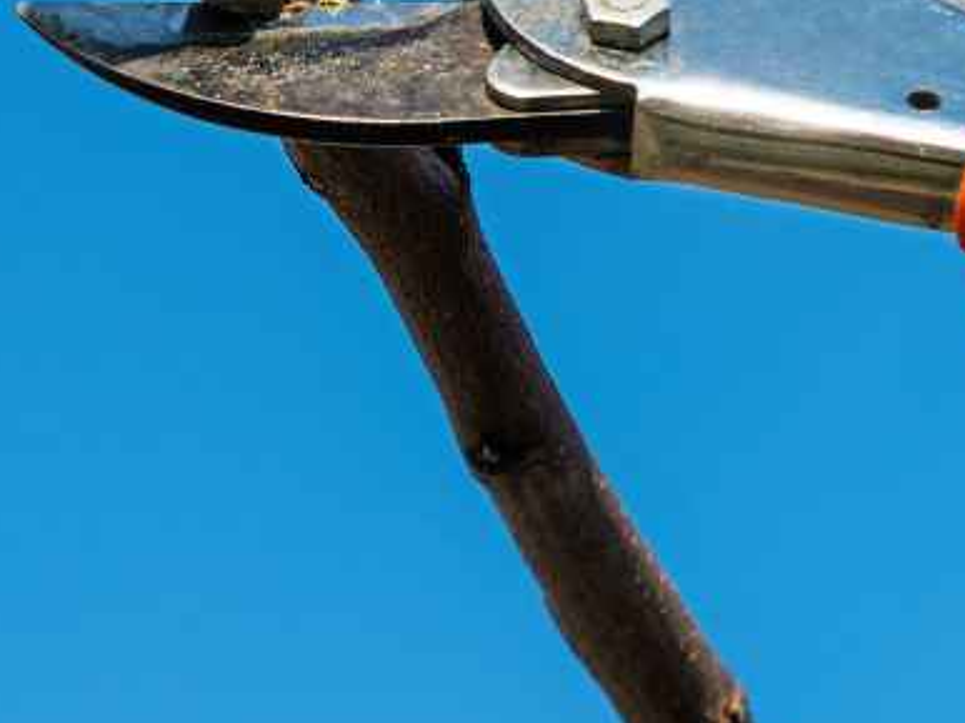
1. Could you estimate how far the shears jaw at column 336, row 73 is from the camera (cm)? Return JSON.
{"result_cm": 56}
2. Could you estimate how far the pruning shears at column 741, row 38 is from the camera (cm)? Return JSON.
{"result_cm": 56}
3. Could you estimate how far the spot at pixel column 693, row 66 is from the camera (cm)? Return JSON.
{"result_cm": 55}
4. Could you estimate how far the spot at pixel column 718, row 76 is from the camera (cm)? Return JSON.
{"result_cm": 55}
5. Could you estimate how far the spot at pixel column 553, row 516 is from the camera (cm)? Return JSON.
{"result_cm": 62}
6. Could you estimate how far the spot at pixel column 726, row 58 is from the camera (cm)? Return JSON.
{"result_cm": 55}
